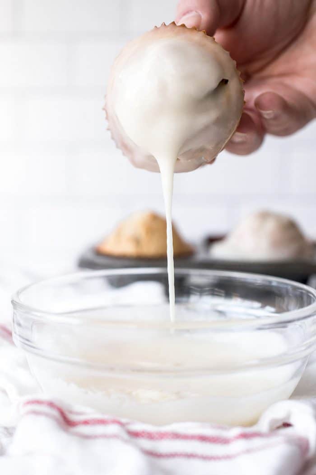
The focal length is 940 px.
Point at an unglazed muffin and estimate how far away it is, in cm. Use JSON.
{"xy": [142, 238], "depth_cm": 70.4}
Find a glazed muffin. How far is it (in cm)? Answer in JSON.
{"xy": [173, 97], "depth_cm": 42.6}
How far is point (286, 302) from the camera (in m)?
0.471
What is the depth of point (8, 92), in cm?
90.6
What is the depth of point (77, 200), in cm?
92.4
